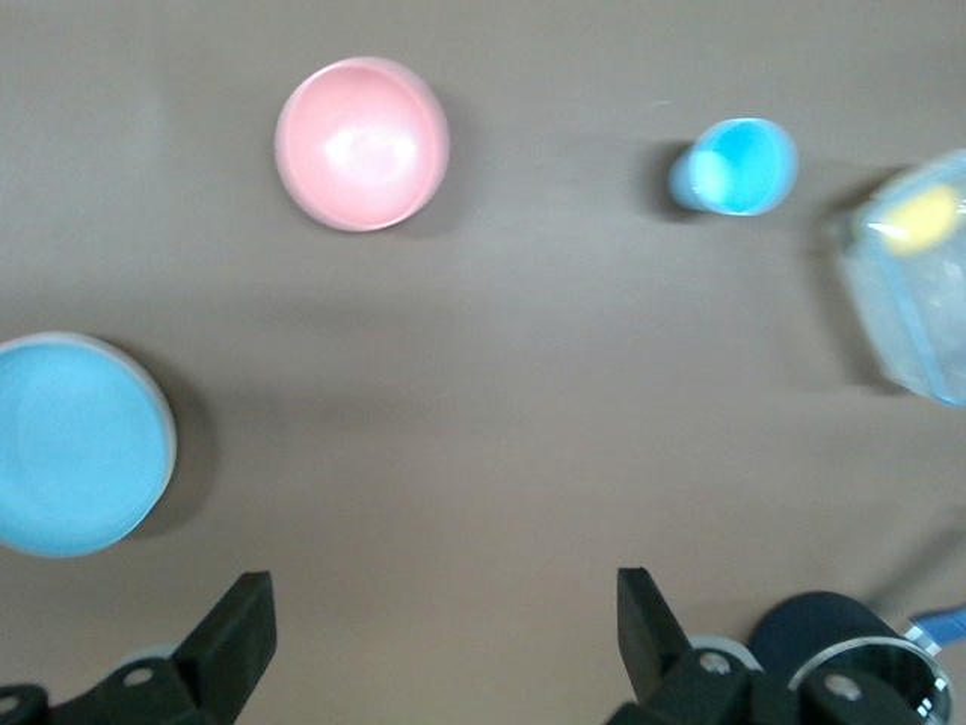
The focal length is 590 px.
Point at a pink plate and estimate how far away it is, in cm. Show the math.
Position in the image: (359, 135)
Endpoints: (324, 68), (399, 219)
Size in the image = √((399 - 324)² + (219 - 68)²) = 169 px
Physical size ≈ 13.8 cm
Distance = focal length × physical size / size in the image = 590 × 13.8 / 169 = 48.2 cm
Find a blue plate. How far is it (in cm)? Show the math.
Position in the image: (85, 419)
Endpoints: (88, 337), (88, 552)
Size in the image = 552 - 337 = 215 px
Physical size ≈ 20.5 cm
Distance = focal length × physical size / size in the image = 590 × 20.5 / 215 = 56.3 cm
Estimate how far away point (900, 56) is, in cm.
54.3
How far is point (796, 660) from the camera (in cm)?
56.5
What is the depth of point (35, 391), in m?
0.548
